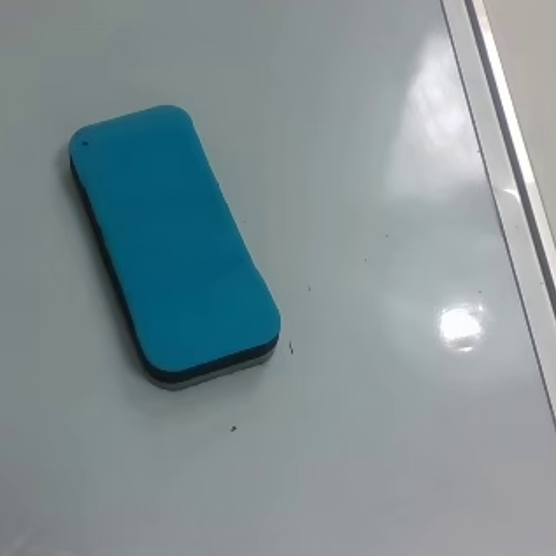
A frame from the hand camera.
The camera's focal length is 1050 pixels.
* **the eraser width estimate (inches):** 2
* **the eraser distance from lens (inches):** 15
